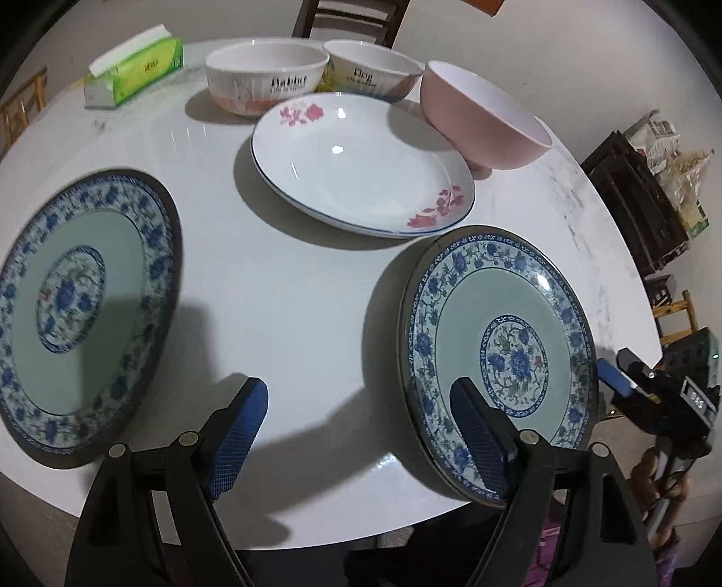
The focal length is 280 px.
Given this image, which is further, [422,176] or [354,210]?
[422,176]

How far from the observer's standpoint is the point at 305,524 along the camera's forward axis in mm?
101

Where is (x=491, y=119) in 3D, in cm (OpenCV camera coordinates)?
(10.2, -14.6, 16.3)

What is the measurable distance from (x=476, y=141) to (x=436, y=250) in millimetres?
127

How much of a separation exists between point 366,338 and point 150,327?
0.111 m

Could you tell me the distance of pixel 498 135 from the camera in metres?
0.175

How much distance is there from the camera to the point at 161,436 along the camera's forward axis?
9.8 centimetres

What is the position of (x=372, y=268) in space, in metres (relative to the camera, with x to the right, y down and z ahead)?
(0.007, -0.022, 0.163)

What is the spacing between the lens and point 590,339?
176mm

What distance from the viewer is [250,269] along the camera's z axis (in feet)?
0.469

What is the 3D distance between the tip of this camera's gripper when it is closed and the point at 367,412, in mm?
17

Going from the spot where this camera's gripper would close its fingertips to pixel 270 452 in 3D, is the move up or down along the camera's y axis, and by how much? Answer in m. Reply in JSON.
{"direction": "down", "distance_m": 0.032}

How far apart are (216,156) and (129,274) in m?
0.113

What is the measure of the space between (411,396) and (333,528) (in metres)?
0.078

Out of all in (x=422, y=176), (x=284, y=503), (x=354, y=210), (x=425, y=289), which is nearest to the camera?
(x=284, y=503)

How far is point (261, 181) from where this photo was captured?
0.554ft

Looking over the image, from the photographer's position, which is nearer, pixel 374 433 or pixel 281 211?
pixel 374 433

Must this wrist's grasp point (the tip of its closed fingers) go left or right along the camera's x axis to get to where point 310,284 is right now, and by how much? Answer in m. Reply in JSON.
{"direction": "left", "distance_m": 0.026}

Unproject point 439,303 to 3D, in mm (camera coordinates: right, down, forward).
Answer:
(44, -2, 151)

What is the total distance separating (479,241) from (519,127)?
0.197 metres

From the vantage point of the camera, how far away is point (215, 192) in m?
0.156

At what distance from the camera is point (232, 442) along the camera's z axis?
2.93 inches

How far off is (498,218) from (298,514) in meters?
0.267

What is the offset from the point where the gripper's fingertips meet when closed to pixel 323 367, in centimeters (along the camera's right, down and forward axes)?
(-1.8, -0.5, 0.3)

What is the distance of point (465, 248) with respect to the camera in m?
0.170

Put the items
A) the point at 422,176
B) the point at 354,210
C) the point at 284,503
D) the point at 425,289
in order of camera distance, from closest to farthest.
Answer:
the point at 284,503
the point at 425,289
the point at 354,210
the point at 422,176

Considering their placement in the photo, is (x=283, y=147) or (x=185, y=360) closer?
(x=185, y=360)
